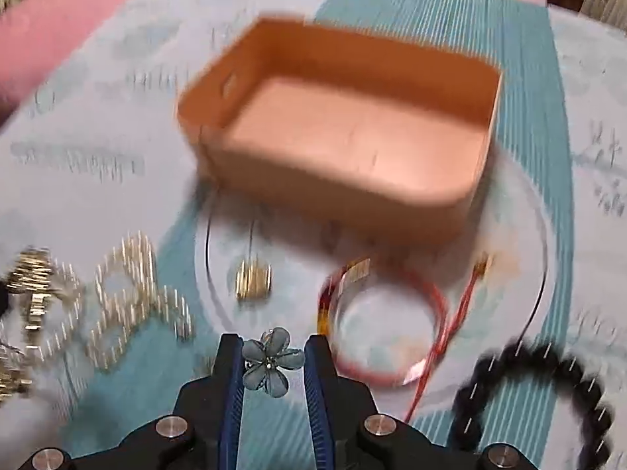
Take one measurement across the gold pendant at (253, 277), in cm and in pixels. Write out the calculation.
Actual span ≈ 2.3 cm
Endpoints: (253, 258), (253, 302)
Span in pixels = 302 − 258 = 44 px
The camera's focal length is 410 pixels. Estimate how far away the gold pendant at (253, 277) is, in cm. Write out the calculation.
Depth = focal length × actual span ÷ span in pixels = 410 × 2.3 ÷ 44 = 21.4 cm
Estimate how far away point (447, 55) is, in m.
0.23
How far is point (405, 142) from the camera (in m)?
0.23
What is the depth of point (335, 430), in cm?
8.2
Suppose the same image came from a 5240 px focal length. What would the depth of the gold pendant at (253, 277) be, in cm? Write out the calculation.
Depth = focal length × actual span ÷ span in pixels = 5240 × 2.3 ÷ 44 = 273.9 cm
